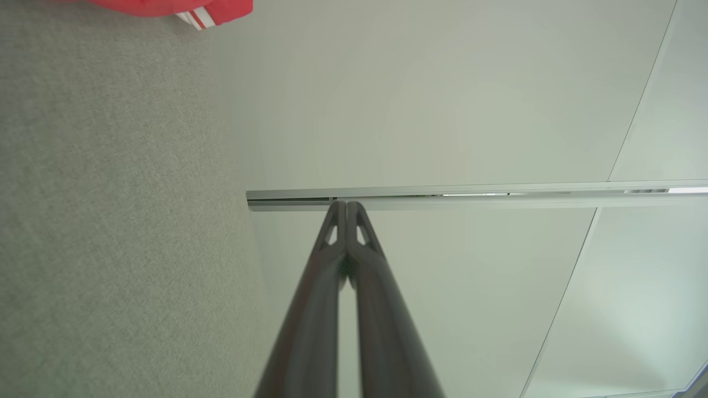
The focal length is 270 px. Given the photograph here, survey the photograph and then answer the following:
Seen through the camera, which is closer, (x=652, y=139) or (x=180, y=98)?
(x=180, y=98)

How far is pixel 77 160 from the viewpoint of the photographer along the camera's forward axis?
14.7 cm

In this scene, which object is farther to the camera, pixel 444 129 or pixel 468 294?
pixel 468 294

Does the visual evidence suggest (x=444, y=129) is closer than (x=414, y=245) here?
Yes

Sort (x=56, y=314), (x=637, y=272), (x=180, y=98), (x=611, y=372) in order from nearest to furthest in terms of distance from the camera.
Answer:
1. (x=56, y=314)
2. (x=180, y=98)
3. (x=637, y=272)
4. (x=611, y=372)

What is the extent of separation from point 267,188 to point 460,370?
876 mm

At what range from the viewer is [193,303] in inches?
9.78

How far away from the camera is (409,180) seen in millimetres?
711

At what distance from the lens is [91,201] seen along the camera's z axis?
0.155 m

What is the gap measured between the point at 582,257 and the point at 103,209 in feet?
3.266

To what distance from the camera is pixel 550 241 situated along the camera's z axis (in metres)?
0.722

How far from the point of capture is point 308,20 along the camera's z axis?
56.8cm

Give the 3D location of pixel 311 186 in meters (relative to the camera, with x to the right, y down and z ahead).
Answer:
(-0.111, -0.013, 0.721)

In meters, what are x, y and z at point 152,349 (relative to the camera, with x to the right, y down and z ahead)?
(-0.151, 0.119, 0.195)

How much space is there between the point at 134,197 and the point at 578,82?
31.84 inches

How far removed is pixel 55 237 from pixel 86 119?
0.070 m

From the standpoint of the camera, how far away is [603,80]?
57.7cm

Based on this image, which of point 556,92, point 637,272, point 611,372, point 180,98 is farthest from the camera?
point 611,372

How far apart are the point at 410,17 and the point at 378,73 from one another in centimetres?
13.0

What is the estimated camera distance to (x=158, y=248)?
20.7 cm

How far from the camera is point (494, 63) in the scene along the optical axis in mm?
597

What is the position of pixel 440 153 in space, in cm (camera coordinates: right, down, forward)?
(21.8, -9.6, 67.8)

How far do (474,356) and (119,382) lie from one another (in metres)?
0.996
